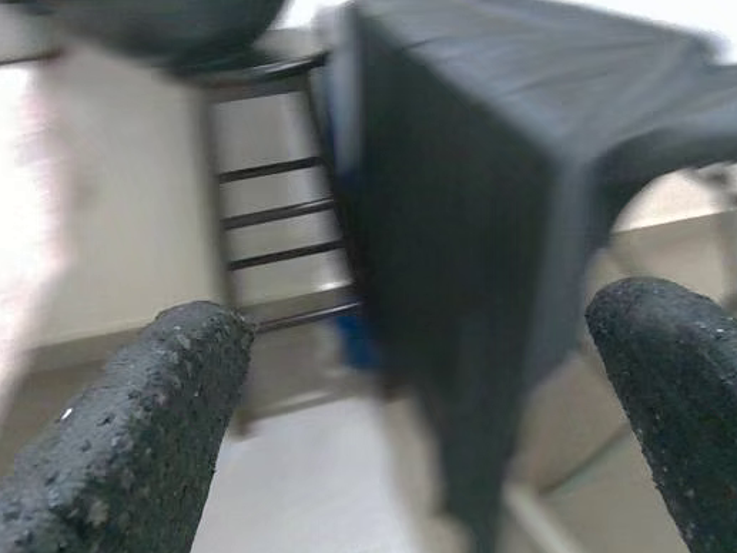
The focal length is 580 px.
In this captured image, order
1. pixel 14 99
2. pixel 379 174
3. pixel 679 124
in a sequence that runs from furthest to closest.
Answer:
pixel 379 174 → pixel 14 99 → pixel 679 124

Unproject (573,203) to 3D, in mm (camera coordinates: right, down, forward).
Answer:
(133, -47, 374)

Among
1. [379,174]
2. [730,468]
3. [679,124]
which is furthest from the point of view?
[379,174]

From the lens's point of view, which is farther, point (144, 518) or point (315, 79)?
point (315, 79)

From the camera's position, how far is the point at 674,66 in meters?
0.462

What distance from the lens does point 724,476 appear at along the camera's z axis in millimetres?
68

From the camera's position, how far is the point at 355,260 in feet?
3.116

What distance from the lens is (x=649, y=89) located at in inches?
16.60

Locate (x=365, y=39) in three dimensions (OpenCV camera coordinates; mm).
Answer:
(-3, -350, 859)

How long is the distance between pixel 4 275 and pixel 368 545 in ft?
1.954

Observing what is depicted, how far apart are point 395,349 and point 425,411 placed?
0.425 ft

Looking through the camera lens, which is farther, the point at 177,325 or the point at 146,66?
the point at 146,66

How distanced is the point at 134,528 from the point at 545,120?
39.6cm

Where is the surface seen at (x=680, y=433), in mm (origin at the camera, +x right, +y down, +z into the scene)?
(42, 21, 76)

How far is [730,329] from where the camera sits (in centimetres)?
7.4

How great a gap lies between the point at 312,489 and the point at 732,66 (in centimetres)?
79.0

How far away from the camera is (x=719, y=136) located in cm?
35.1

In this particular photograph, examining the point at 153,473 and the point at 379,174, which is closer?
the point at 153,473

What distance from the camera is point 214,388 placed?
8.8 centimetres

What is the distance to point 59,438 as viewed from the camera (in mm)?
63

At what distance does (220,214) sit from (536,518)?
0.641 metres

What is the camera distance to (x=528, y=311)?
1.421 ft
